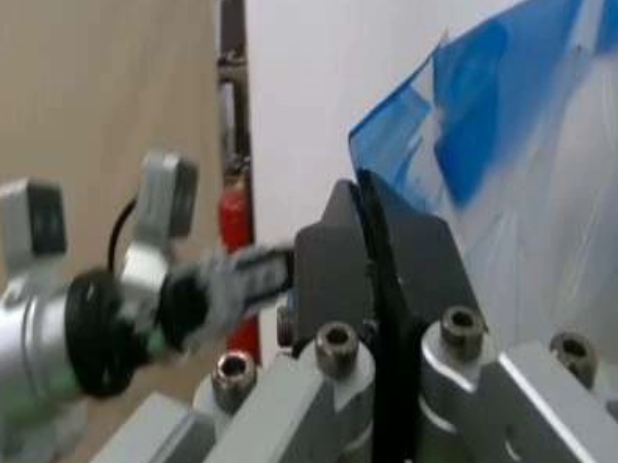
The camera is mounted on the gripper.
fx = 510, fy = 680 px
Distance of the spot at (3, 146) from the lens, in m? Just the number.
1.842
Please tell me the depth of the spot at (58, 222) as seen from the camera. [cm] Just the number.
36.8
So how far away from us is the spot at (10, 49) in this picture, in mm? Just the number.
1795
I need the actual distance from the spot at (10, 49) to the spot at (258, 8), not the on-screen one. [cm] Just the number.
135.9
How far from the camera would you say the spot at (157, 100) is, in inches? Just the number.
78.5
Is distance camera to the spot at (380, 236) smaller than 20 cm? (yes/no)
yes
